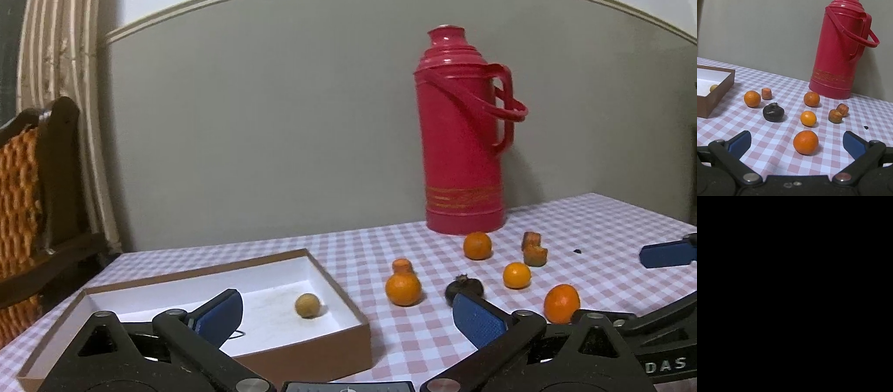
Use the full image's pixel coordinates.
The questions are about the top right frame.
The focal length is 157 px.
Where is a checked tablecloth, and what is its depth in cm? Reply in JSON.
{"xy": [697, 133], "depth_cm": 21.8}
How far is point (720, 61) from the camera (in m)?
0.737
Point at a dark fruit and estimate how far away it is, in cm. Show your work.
Pixel: (773, 112)
Edges: (763, 107), (782, 117)
Apparent span = √((782 - 763)² + (117 - 107)²) = 21 px
Real span ≈ 4.3 cm
Distance from the camera = focal length × real span / apparent span = 157 × 4.3 / 21 = 32.1 cm
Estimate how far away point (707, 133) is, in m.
0.226
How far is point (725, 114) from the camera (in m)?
0.294
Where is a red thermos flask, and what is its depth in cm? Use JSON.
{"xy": [839, 47], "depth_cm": 44.5}
